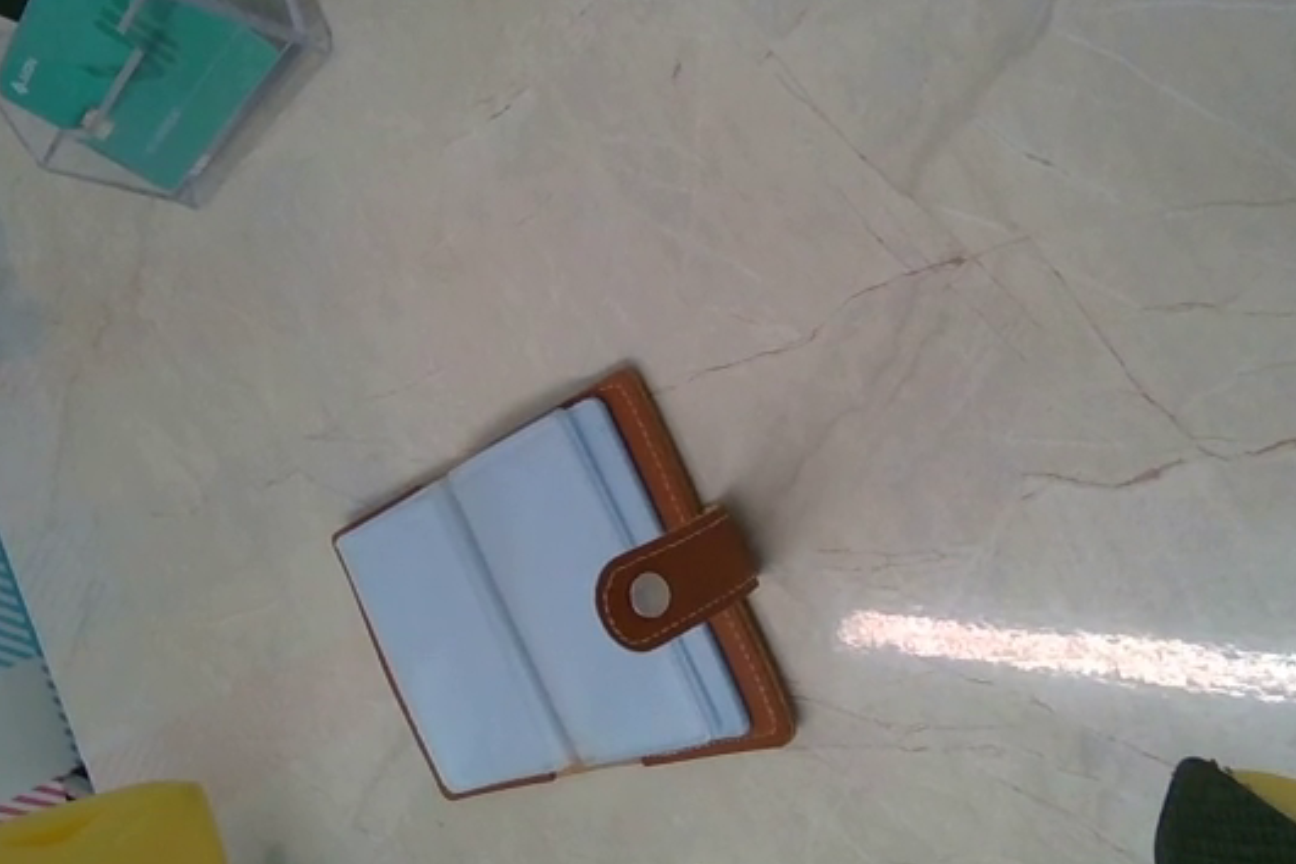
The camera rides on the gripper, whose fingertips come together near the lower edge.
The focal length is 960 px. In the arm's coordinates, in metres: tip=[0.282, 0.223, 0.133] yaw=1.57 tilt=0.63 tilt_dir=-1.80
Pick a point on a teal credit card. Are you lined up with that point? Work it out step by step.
Teal credit card: at (206, 59)
Spot straight below the gripper: (1057, 476)
Error right in the picture: about -0.241 m
Error up in the picture: about 0.089 m
Picture right, in the arm's axes = (cos(yaw), sin(yaw)) = (cos(1.57), sin(1.57)) = (0.001, 1.000)
Picture up, in the arm's axes = (-sin(yaw), cos(yaw)) = (-1.000, 0.001)
Move = error right * picture right + error up * picture up = -0.241 * (0.001, 1.000) + 0.089 * (-1.000, 0.001) = (-0.089, -0.241) m
Goal = tip + move = (0.282, 0.223) + (-0.089, -0.241) = (0.193, -0.018) m
Distance to move = sqrt((-0.089)^2 + (-0.241)^2) = 0.257 m
Lined up (within 0.02 m)? 0.257 >= 0.02, so no
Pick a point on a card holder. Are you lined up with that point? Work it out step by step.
Card holder: at (530, 662)
Spot straight below the gripper: (1057, 476)
Error right in the picture: about -0.142 m
Error up in the picture: about -0.084 m
Picture right, in the arm's axes = (cos(yaw), sin(yaw)) = (cos(1.57), sin(1.57)) = (0.001, 1.000)
Picture up, in the arm's axes = (-sin(yaw), cos(yaw)) = (-1.000, 0.001)
Move = error right * picture right + error up * picture up = -0.142 * (0.001, 1.000) + (-0.084) * (-1.000, 0.001) = (0.084, -0.142) m
Goal = tip + move = (0.282, 0.223) + (0.084, -0.142) = (0.366, 0.081) m
Distance to move = sqrt(0.084^2 + (-0.142)^2) = 0.165 m
Lined up (within 0.02 m)? 0.165 >= 0.02, so no
